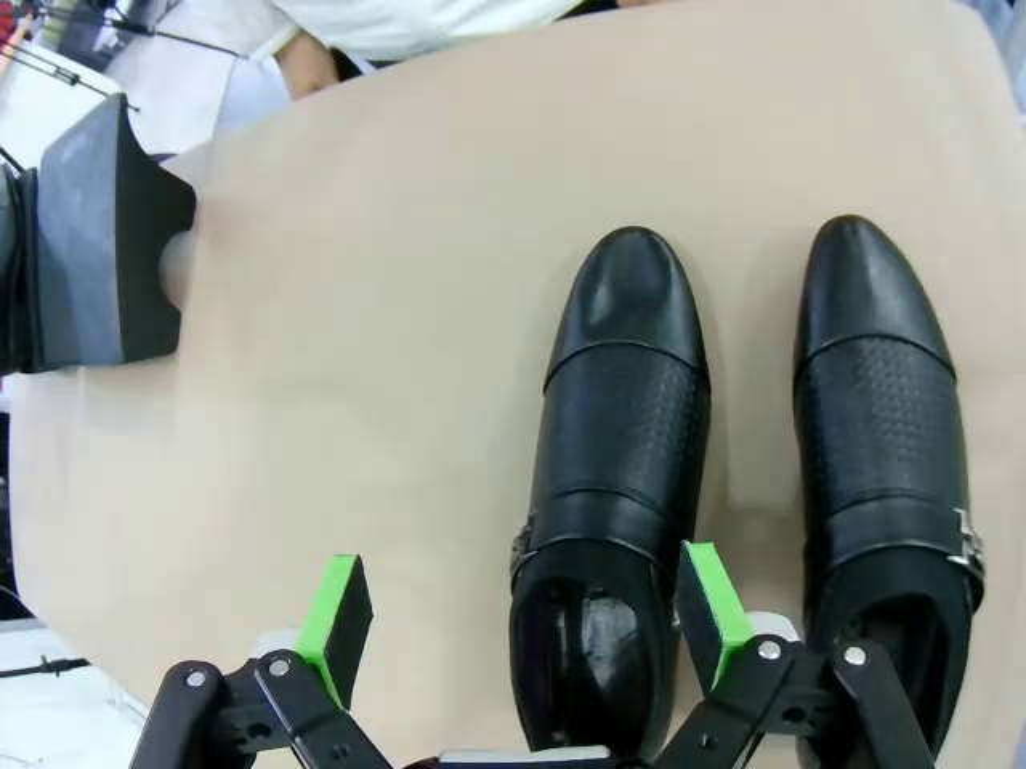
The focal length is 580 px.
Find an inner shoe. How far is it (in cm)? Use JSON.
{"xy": [618, 465], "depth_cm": 23.4}
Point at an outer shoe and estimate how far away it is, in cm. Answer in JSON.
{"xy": [882, 450], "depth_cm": 19.4}
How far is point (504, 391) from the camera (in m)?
0.337
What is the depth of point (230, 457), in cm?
43.0
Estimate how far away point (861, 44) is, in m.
0.263
